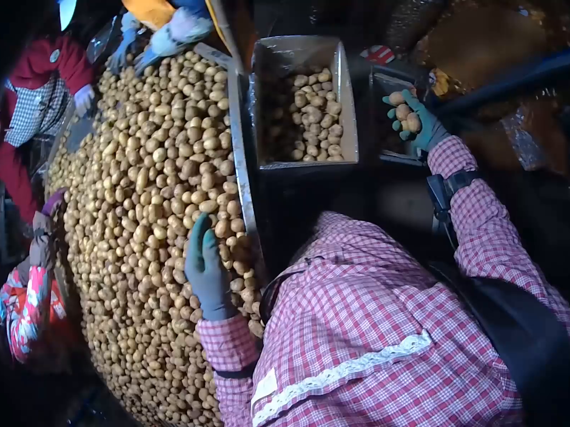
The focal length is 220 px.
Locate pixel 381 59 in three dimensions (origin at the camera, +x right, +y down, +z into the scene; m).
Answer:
(0.611, -1.062, 1.111)

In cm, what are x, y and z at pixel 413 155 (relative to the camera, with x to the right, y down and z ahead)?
(40.9, -19.6, 60.8)

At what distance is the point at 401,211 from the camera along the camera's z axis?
1250 mm

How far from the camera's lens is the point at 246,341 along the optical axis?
316 millimetres

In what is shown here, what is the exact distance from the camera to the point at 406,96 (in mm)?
360

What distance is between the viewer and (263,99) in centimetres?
62.1

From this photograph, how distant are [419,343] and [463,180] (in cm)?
32.1

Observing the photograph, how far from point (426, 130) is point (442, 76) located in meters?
0.989

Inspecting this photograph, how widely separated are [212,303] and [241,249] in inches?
6.46

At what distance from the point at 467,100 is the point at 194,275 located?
1.448 metres

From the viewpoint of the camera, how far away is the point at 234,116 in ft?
1.554

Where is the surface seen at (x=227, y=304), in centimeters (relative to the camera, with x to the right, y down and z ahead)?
(-9.5, 14.3, 32.2)

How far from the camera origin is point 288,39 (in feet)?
1.573

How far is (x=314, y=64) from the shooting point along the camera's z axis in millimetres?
625

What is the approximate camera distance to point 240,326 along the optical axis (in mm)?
317

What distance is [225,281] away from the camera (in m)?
0.326
